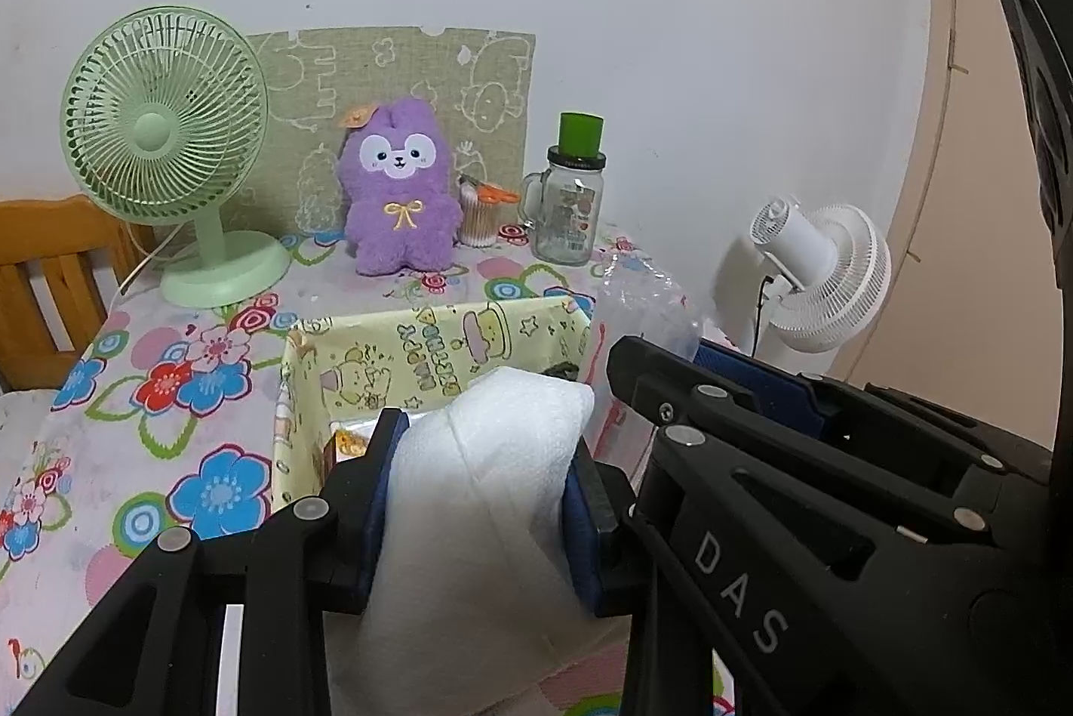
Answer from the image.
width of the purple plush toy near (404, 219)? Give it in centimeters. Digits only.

12.1

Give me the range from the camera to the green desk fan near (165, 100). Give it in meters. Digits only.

0.304

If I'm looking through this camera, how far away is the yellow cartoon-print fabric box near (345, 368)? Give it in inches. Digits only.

11.8

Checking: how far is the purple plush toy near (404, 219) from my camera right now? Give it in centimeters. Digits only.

51.1

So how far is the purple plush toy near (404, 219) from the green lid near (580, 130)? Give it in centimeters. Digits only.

22.7

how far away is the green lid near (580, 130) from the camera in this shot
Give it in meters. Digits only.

0.500

